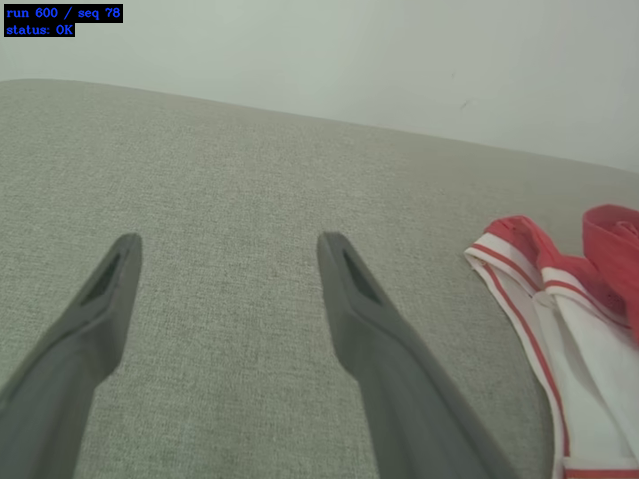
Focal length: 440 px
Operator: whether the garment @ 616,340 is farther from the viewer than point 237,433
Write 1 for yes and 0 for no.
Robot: 1
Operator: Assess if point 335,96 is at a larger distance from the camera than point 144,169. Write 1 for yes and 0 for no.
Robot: 1
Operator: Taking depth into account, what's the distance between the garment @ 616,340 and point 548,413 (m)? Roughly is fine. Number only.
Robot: 0.05
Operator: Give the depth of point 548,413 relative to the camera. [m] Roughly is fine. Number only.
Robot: 0.22
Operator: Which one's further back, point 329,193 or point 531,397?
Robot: point 329,193
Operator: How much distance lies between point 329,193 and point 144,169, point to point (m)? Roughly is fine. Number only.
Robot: 0.14
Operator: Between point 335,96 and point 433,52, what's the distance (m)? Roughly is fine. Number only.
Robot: 0.14
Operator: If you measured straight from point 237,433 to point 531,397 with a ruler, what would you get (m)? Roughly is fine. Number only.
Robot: 0.14
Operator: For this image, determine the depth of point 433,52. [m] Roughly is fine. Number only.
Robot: 0.62
